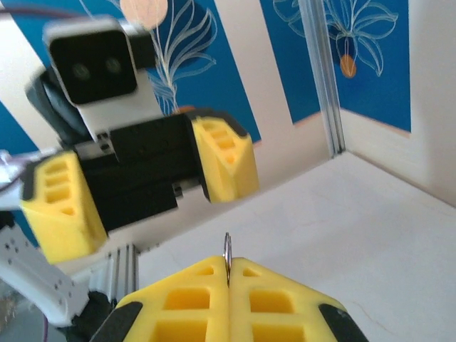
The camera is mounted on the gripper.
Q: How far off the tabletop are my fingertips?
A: roughly 42.8cm
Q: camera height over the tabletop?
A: roughly 50.2cm
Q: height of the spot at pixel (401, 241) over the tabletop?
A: roughly 0.0cm
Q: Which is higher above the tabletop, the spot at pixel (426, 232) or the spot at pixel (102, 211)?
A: the spot at pixel (102, 211)
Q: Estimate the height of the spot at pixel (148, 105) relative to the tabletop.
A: roughly 46.3cm
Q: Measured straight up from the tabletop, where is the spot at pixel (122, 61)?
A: roughly 49.4cm
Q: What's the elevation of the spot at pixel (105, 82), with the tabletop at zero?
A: roughly 48.7cm
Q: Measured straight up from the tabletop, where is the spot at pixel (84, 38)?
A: roughly 51.2cm
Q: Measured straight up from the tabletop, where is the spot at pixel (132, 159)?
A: roughly 43.8cm
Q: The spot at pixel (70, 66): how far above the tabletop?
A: roughly 50.2cm
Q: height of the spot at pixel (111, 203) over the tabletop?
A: roughly 41.8cm
